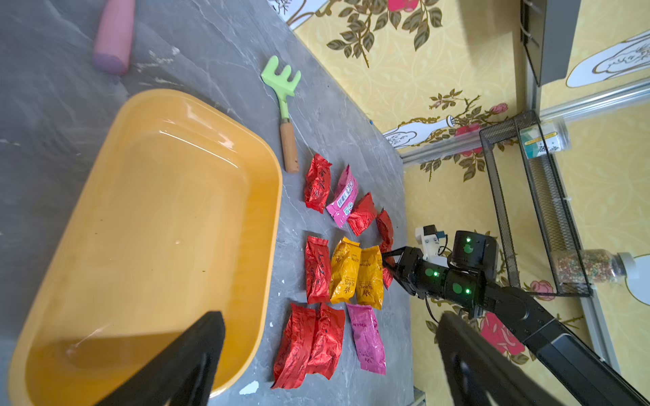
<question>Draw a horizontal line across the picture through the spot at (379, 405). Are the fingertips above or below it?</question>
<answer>above</answer>
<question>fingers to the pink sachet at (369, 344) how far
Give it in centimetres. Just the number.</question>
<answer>40.3</answer>
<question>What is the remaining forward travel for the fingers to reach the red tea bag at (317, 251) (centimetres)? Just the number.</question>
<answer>24.2</answer>
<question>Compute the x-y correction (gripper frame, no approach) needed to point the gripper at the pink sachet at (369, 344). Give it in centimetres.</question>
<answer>8.1 to the right, 33.8 down</answer>
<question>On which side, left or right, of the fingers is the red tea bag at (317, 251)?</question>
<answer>left</answer>
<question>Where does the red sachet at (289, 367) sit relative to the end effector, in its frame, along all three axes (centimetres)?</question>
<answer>4.9 to the left, 24.2 down, 11.4 forward</answer>
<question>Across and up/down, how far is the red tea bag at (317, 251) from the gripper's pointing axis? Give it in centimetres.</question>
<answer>1.6 to the left, 16.2 down</answer>
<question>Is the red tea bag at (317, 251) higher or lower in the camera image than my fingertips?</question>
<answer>higher</answer>
